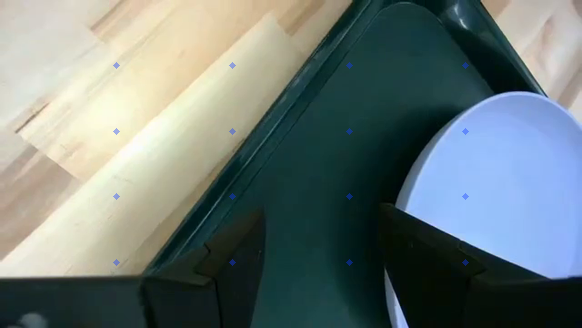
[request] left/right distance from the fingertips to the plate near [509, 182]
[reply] 18.7 centimeters right, roughly.
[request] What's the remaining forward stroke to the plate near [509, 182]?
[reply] About 15.0 centimeters, forward only.
